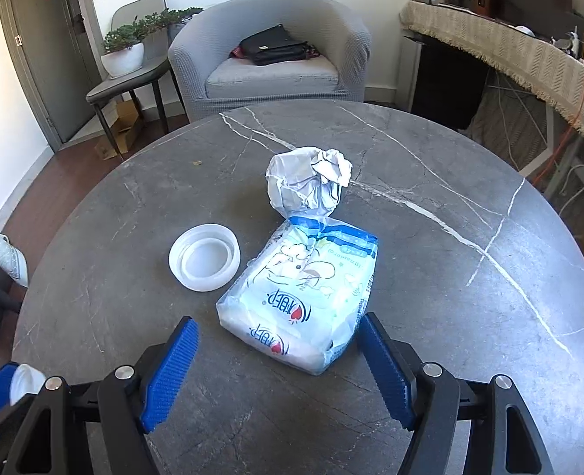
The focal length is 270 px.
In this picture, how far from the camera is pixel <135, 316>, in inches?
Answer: Somewhere near 5.0 in.
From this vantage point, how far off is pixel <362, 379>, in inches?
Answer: Approximately 4.2 in.
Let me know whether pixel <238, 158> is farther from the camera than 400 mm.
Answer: nope
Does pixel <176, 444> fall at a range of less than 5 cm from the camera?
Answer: nope
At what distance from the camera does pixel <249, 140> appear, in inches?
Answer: It's about 9.0 in away.
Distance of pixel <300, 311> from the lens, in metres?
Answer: Close to 0.108 m.
